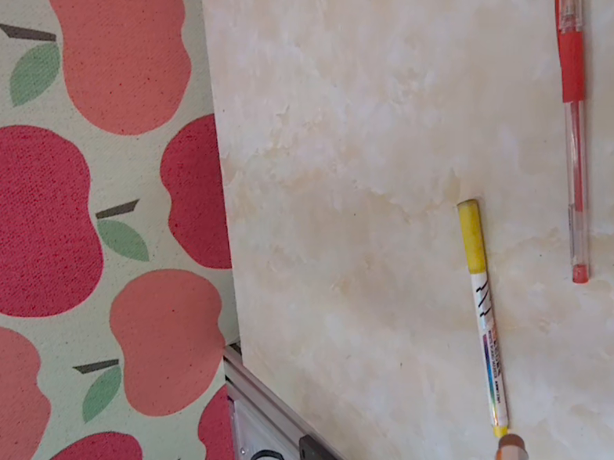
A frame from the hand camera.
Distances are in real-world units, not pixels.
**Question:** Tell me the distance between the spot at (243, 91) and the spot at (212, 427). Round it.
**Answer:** The spot at (243, 91) and the spot at (212, 427) are 18 in apart.

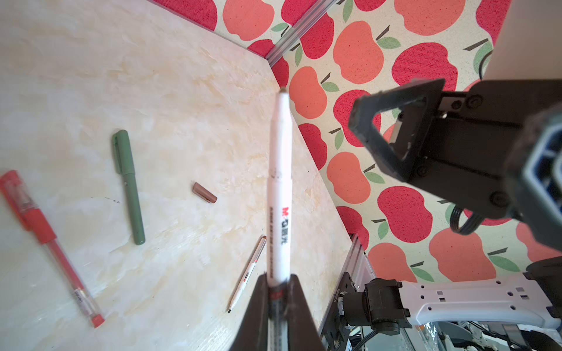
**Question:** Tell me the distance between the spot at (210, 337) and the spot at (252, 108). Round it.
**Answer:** The spot at (210, 337) and the spot at (252, 108) are 18 in apart.

